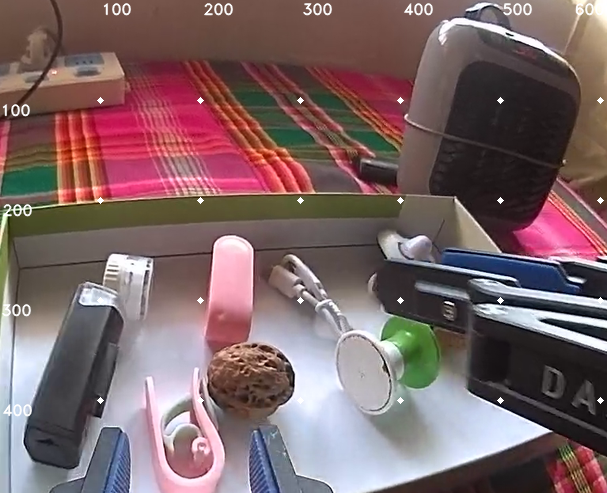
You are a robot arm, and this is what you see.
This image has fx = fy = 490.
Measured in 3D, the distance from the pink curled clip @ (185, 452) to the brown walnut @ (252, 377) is 0.034 m.
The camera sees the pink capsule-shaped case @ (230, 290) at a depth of 0.192 m.
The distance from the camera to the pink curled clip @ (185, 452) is 0.145 m.
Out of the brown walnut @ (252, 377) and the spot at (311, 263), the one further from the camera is the spot at (311, 263).
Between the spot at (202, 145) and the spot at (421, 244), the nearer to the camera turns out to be the spot at (421, 244).
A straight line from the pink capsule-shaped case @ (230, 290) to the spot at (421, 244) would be 0.105 m long.
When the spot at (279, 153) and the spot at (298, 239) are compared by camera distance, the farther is the spot at (279, 153).
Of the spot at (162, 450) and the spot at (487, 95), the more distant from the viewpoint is the spot at (487, 95).
